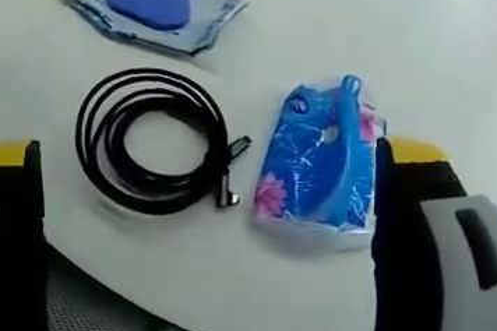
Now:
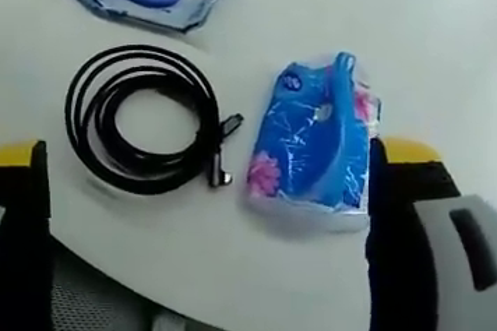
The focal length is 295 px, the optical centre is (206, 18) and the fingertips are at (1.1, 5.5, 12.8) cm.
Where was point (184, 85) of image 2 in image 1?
[193, 108]
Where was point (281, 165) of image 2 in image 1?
[287, 186]
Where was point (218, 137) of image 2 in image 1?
[226, 159]
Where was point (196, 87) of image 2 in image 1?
[204, 109]
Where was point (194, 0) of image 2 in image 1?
[202, 23]
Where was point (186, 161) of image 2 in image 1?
[194, 182]
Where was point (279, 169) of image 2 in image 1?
[286, 190]
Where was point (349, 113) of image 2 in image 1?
[355, 135]
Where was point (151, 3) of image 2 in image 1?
[160, 25]
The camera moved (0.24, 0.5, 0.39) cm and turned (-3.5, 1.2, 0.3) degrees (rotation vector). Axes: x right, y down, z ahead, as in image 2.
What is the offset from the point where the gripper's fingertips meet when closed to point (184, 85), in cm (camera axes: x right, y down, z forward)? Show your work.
In image 1: (193, 108)
Lens distortion: small
With the camera's turn undone = (193, 108) rotated by (3.5, -1.2, -0.3) degrees = (187, 89)
Parallax in y = 89 - 85 = 4 px, too small to triangulate
Estimated depth ~ 23.5 cm
Right of the camera ~ -1.7 cm
Down from the camera ~ 5.5 cm
Offset = (right, down, depth) - fingertips = (-1.7, 5.5, 23.5) - (1.1, 5.5, 12.8) = (-2.8, 0.0, 10.7) cm
Would the fingertips close on that exact spot? no
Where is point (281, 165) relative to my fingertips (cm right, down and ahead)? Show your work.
In image 1: (287, 186)
Lens distortion: too large to triangulate
Estimated depth ~ 18.5 cm
Right of the camera ~ 5.3 cm
Down from the camera ~ 10.4 cm
Offset = (right, down, depth) - fingertips = (5.3, 10.4, 18.5) - (1.1, 5.5, 12.8) = (4.2, 4.9, 5.7) cm
Would the fingertips close on that exact spot? no
